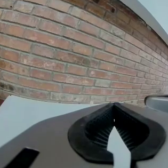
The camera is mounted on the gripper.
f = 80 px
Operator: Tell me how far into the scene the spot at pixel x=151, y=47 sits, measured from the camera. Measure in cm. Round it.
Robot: 48
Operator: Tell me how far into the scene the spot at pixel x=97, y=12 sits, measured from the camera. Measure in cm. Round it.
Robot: 33
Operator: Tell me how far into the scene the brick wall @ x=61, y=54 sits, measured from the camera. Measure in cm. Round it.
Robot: 40
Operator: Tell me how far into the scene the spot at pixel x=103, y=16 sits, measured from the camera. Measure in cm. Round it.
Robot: 34
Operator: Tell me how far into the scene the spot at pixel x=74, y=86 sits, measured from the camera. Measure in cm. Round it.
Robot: 49
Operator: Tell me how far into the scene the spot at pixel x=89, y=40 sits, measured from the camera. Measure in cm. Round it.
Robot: 39
